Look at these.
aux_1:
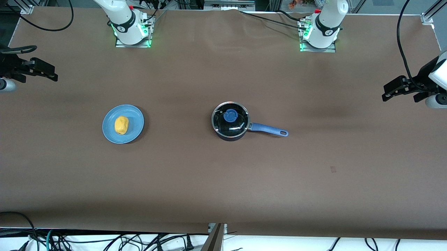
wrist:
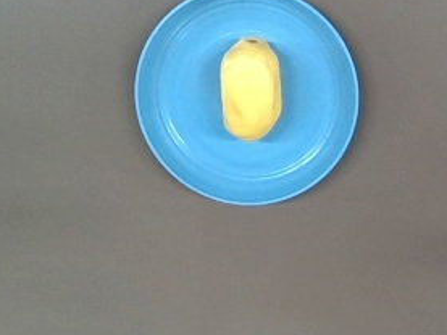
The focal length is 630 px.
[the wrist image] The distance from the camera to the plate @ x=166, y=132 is 0.586 meters.
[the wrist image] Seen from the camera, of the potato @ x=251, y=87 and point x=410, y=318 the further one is point x=410, y=318.
